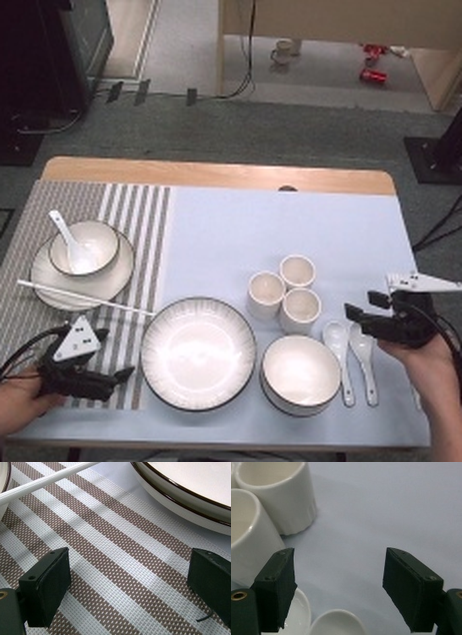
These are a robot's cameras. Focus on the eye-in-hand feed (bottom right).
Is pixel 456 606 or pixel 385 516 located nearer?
pixel 456 606

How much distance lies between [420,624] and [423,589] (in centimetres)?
1.6

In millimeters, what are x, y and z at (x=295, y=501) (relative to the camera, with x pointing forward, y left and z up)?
(158, 45, 42)

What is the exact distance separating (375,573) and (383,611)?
0.033 m

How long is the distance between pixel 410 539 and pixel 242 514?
15.9cm

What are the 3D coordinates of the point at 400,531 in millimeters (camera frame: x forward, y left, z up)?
(194, -54, 17)

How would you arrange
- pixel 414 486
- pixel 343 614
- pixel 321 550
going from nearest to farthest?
pixel 343 614, pixel 321 550, pixel 414 486

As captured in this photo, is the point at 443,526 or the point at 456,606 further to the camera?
the point at 443,526

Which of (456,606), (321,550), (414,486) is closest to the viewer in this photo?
(456,606)

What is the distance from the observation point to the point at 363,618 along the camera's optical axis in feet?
0.499

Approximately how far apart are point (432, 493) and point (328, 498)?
0.118 metres

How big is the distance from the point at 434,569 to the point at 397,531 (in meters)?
0.050

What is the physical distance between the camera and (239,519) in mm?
156

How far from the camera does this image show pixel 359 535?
193mm

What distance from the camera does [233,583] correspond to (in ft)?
0.553

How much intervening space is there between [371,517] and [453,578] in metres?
0.095

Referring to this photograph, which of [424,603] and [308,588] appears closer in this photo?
[424,603]

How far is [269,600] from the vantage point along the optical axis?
2.65 inches

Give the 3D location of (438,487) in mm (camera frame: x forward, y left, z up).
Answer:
(223, -103, 69)

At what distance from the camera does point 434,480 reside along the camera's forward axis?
0.751 ft

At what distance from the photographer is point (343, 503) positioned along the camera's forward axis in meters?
0.216

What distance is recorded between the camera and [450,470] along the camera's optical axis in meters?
0.236

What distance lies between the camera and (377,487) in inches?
8.93
